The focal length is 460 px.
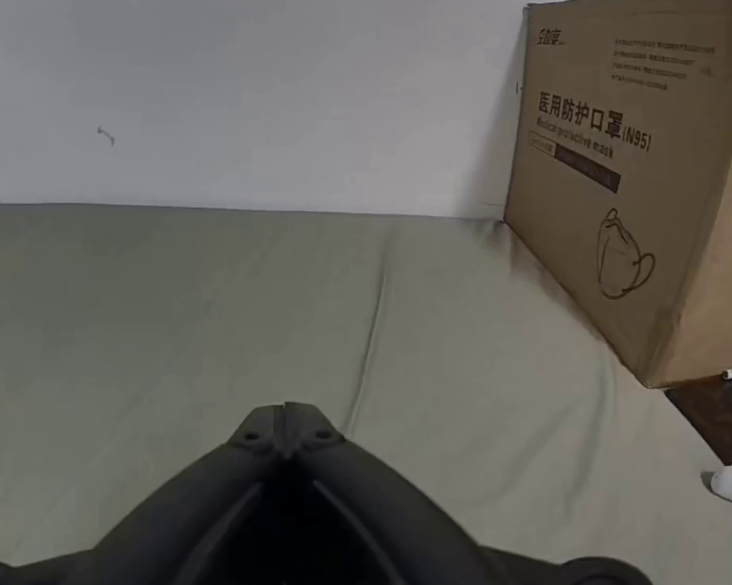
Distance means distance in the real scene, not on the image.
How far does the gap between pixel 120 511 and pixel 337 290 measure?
44.3cm

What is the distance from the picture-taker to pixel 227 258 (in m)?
0.740

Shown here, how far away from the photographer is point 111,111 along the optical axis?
829 mm

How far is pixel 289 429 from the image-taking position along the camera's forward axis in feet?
0.337

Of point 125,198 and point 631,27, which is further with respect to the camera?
point 125,198

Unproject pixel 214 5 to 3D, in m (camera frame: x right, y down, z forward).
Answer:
(-0.291, -0.578, 0.753)

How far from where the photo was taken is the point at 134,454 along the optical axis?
37.1 cm

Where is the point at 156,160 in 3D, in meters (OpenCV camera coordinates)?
(-0.460, -0.288, 0.899)

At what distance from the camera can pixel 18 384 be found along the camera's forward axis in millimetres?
403

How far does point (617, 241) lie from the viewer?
630 mm

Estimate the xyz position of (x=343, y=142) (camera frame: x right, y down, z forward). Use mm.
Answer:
(-44, -319, 933)

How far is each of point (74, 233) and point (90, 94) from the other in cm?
32.8

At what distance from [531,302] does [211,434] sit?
0.526 meters

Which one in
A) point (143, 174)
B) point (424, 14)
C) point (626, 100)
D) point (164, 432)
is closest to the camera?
point (164, 432)

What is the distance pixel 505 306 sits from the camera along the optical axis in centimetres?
69.9

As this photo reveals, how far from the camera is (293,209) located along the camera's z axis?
99.1cm

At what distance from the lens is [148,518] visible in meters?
0.067

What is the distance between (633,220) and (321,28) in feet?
2.219

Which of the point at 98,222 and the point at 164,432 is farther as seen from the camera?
the point at 98,222

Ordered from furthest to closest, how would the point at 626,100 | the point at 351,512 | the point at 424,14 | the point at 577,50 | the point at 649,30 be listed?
the point at 424,14 → the point at 577,50 → the point at 626,100 → the point at 649,30 → the point at 351,512

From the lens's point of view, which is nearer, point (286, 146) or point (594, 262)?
point (594, 262)

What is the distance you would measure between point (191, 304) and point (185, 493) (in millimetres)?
572

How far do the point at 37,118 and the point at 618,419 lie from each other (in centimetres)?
123.1
